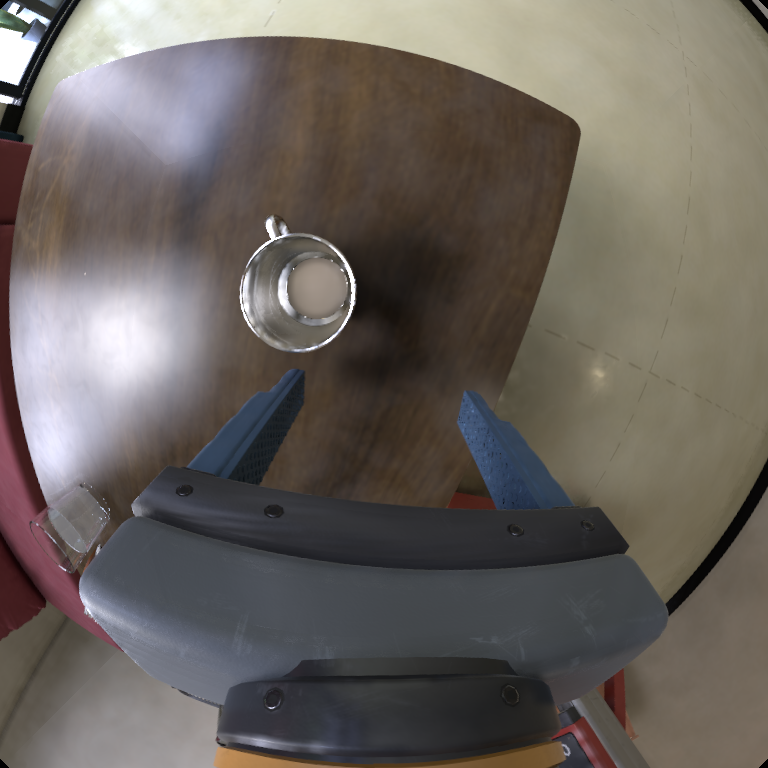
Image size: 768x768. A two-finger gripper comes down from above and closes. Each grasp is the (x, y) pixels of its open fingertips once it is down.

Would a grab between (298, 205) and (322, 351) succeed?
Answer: Yes

